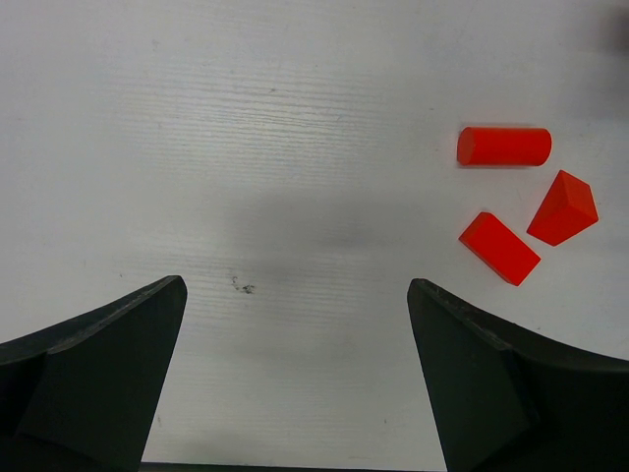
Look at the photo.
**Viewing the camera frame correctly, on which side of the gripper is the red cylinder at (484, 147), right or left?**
right

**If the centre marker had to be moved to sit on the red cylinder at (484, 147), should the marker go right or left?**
right

